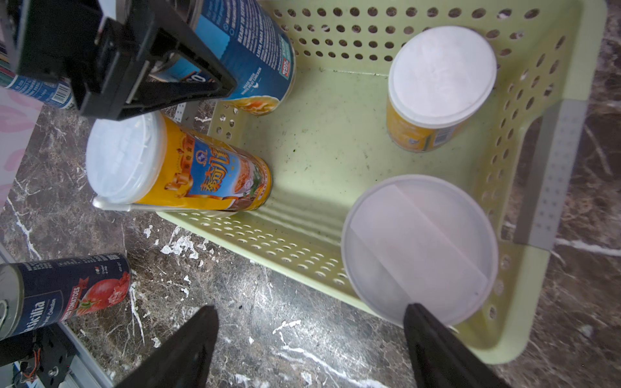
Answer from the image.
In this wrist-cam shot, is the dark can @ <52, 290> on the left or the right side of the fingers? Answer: Left
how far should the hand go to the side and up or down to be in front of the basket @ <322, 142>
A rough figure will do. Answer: 14 mm to the right, 26 mm up
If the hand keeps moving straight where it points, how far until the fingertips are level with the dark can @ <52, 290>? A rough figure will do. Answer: 110 mm
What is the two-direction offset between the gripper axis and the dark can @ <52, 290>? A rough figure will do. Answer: 292 mm to the left, 113 mm down
